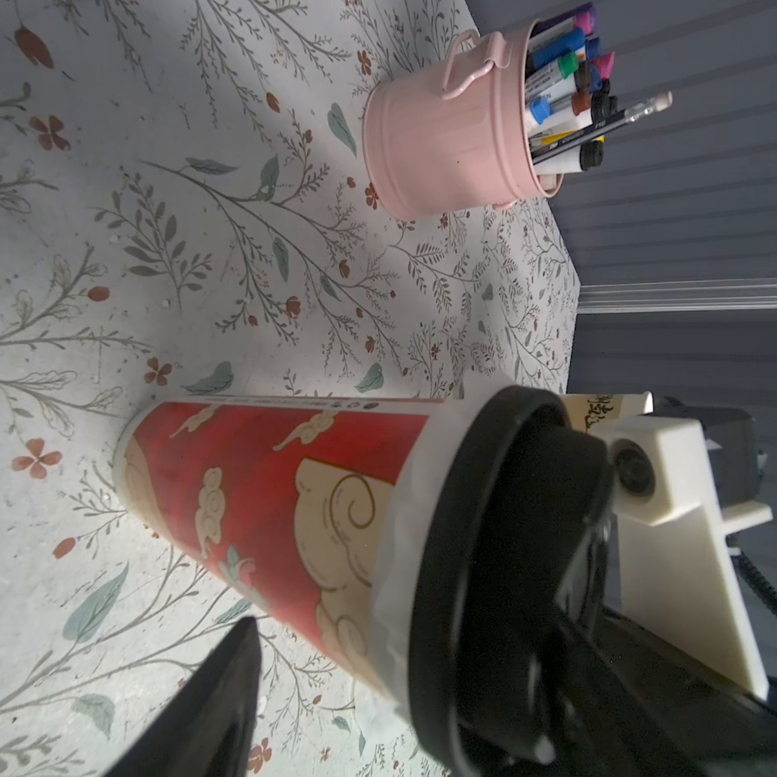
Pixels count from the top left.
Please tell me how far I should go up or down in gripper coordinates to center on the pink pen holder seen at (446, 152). up: 8.8 cm
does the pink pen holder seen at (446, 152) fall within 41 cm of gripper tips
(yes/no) yes
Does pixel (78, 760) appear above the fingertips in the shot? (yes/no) no
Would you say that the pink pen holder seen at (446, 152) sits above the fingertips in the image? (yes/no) yes
